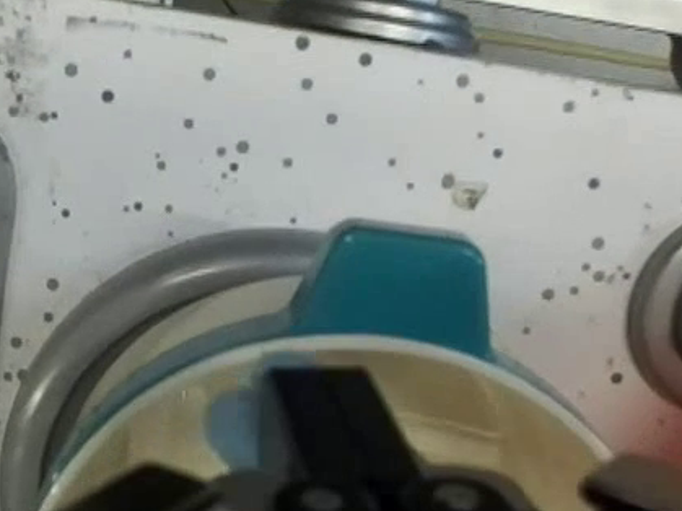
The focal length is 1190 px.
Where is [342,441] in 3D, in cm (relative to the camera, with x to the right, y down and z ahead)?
(0.0, 2.2, 14.5)

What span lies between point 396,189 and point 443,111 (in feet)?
0.066

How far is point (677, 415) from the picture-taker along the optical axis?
1.012 feet

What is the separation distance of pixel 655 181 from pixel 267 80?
0.092m

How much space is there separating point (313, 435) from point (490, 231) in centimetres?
14.8

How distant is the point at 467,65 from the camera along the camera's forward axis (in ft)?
0.912

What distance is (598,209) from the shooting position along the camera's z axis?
291mm

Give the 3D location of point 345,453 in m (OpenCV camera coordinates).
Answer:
(0.000, 0.023, 0.142)

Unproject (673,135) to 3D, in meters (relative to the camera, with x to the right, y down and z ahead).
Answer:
(0.073, -0.027, 0.290)

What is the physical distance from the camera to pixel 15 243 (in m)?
0.277

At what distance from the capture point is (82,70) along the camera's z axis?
10.61 inches

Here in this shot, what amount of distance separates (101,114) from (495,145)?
0.090 metres

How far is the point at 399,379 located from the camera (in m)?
0.194

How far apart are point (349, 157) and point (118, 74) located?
0.056 meters

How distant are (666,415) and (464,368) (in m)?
0.131

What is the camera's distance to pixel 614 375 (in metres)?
0.302

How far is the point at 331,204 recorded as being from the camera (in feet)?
0.926

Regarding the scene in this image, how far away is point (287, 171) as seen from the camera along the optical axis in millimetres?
279
